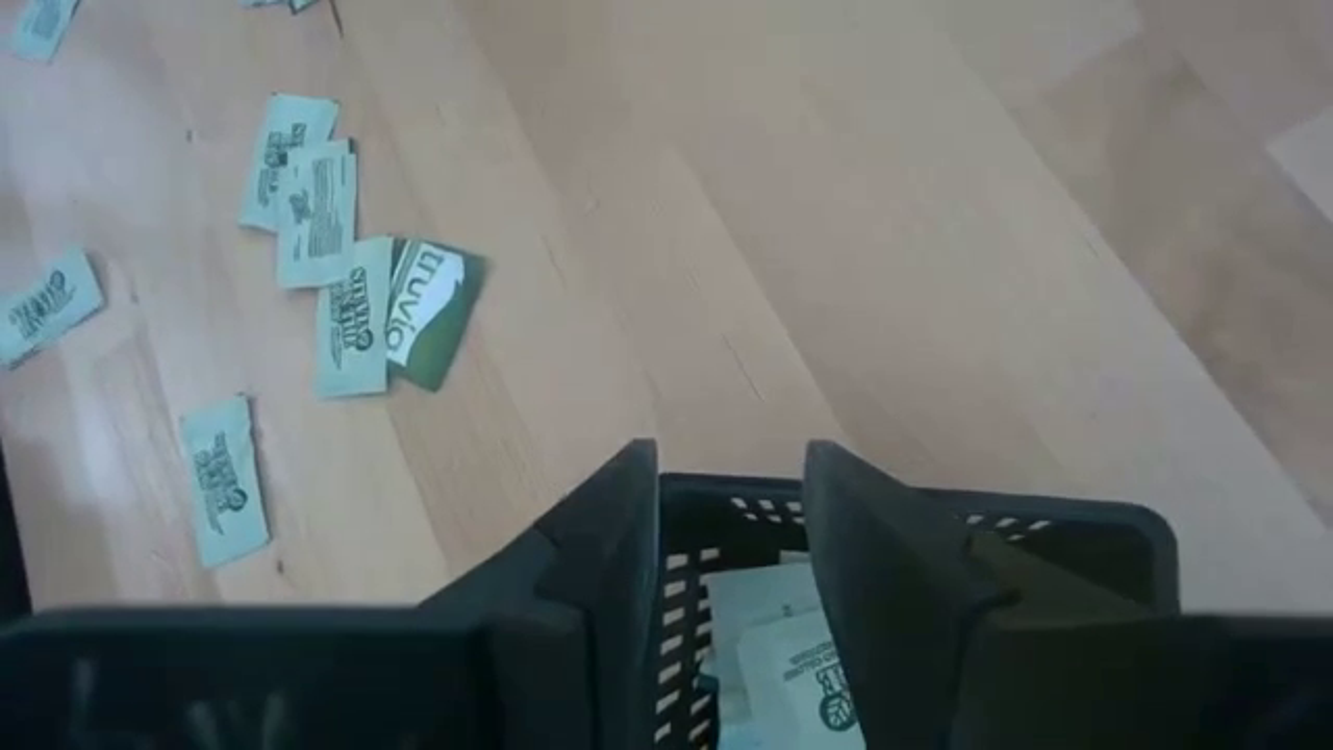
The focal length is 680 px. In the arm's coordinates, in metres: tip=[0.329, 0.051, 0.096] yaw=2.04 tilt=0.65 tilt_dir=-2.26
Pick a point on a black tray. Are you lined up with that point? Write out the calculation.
Black tray: at (1127, 546)
Spot straight below the gripper: (775, 501)
Gap right in the image ≈ 0.073 m
Gap up in the image ≈ -0.010 m
Image right, in the arm's axes = (cos(yaw), sin(yaw)) = (cos(2.04), sin(2.04)) = (-0.452, 0.892)
Image up, in the arm's axes = (-sin(yaw), cos(yaw)) = (-0.892, -0.452)
Move = gap right × image right + gap up × image up = 0.073 × (-0.452, 0.892) + (-0.010) × (-0.892, -0.452) = (-0.024, 0.070) m
Goal = tip + move = (0.329, 0.051) + (-0.024, 0.070) = (0.305, 0.121) m
Length of the move = √((-0.024)² + 0.070²) = 0.074 m
Lined up (within 0.02 m)? 0.074 ≥ 0.02, so no
